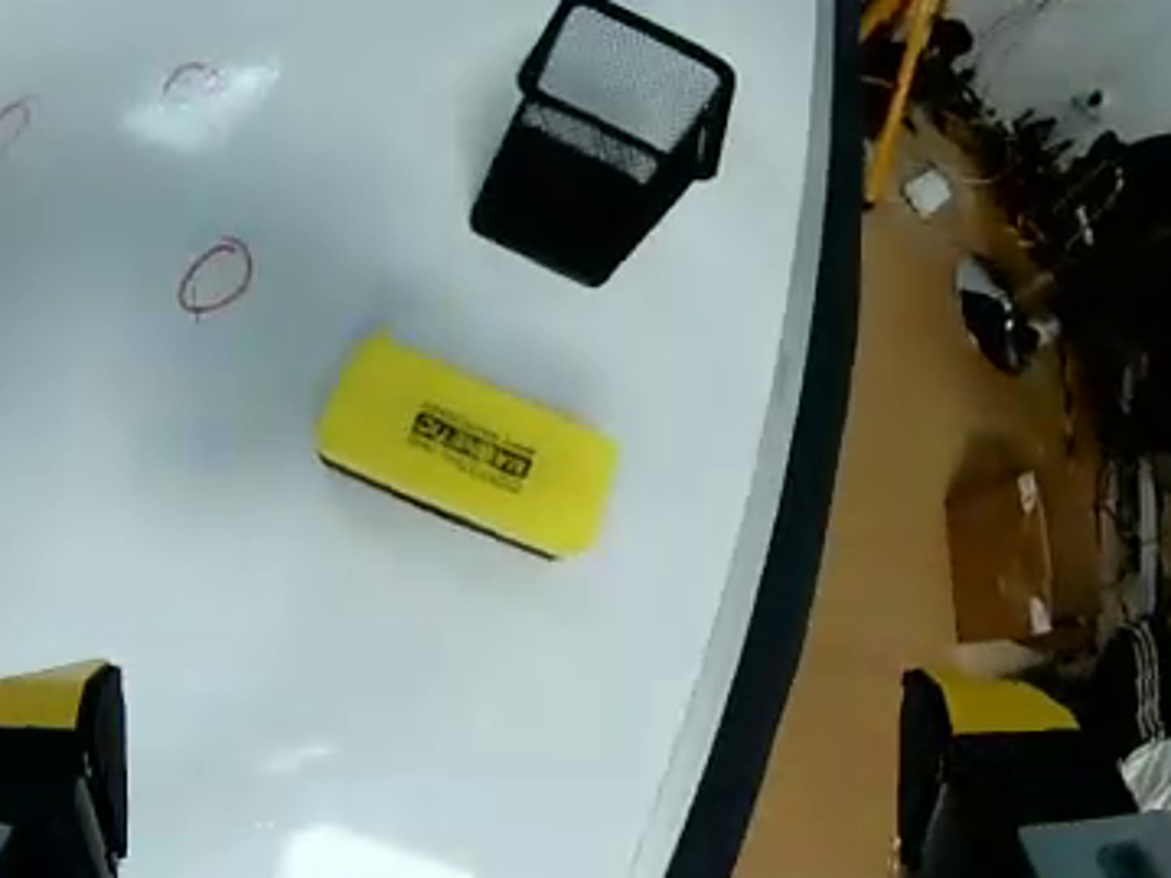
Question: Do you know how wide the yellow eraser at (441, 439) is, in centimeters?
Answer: 5.1 cm

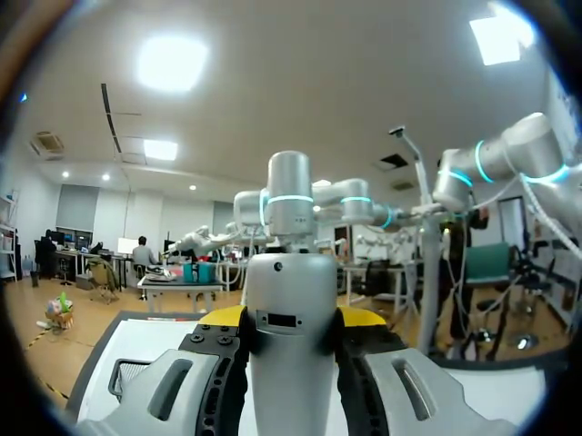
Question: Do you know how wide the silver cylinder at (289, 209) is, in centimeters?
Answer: 9.2 cm

